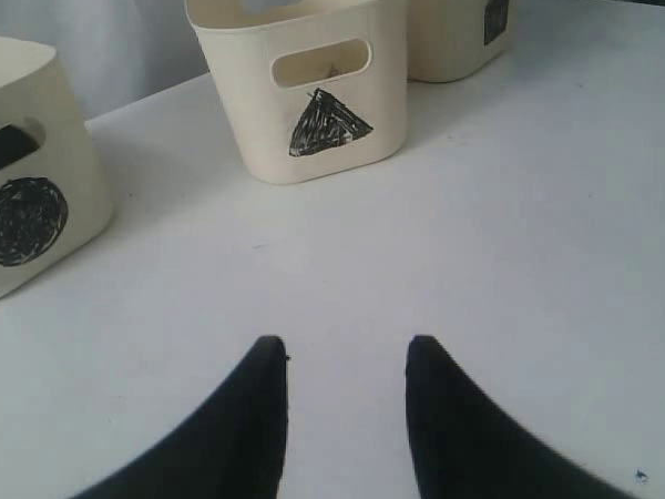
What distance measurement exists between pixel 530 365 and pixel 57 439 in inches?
10.40

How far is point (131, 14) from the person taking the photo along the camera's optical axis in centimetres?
71.7

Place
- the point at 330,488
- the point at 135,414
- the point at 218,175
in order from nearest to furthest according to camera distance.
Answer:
the point at 330,488
the point at 135,414
the point at 218,175

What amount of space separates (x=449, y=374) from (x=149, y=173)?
1.688 ft

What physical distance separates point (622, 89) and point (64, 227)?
53.1 cm

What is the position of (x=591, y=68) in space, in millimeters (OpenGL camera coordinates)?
(282, 197, -589)

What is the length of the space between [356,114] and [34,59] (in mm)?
254

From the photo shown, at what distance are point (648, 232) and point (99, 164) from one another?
425mm

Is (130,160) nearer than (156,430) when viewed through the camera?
No

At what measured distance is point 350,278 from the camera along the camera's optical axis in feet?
1.24

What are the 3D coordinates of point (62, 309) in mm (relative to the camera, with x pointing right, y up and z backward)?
(-196, -44, -405)

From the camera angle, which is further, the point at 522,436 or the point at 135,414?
the point at 135,414

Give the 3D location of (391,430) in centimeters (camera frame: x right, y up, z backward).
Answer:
(3.0, -9.2, -28.2)

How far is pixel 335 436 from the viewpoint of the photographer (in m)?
0.28

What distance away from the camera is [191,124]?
2.119 feet

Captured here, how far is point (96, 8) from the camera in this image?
69.7 centimetres

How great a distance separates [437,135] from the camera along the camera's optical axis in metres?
0.53

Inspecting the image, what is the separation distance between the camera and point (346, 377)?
31.3 cm

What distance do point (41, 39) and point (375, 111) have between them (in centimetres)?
48.9

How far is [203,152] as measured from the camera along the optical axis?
0.58 metres

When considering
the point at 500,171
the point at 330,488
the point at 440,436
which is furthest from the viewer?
the point at 500,171

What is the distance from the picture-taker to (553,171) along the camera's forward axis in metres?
0.44

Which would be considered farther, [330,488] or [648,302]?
[648,302]
